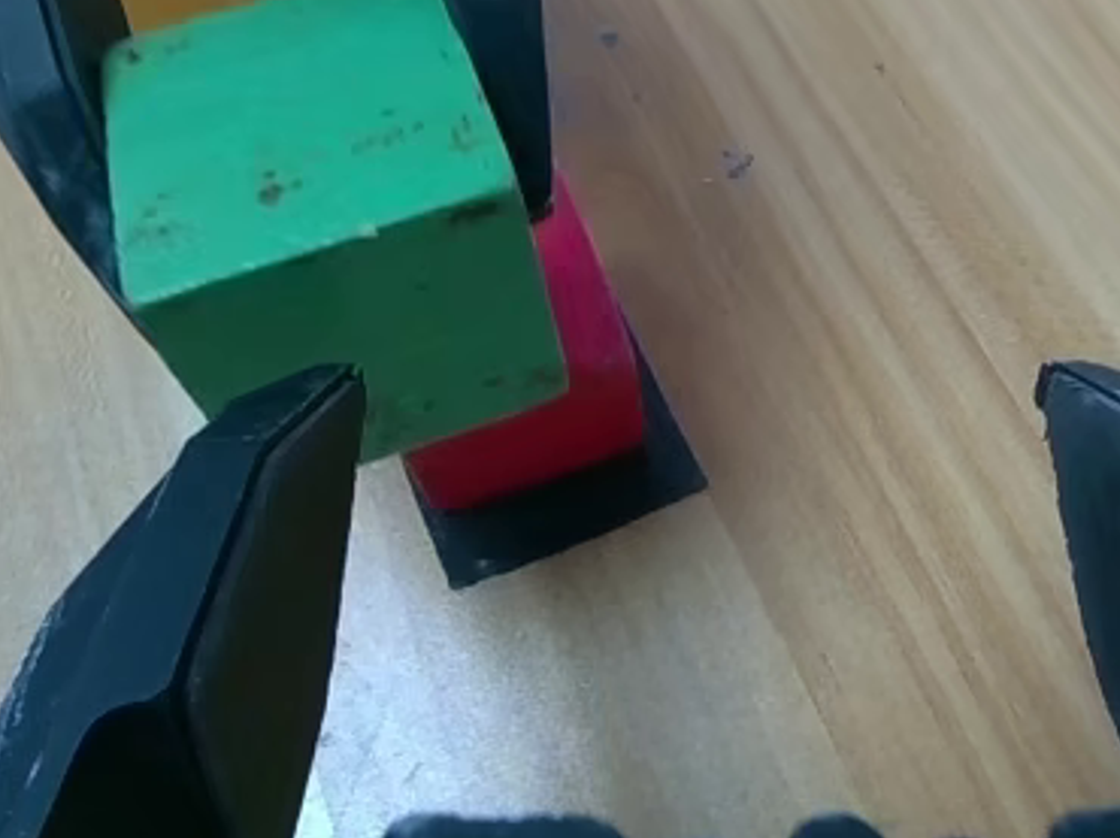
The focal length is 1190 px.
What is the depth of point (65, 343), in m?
0.249
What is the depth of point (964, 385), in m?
0.222
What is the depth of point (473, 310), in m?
0.133
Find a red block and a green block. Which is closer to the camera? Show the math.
Red block: pixel (591, 412), depth ≈ 21.4 cm
Green block: pixel (328, 201), depth ≈ 12.3 cm
Depths: 12.3 < 21.4
Closer to the camera: green block
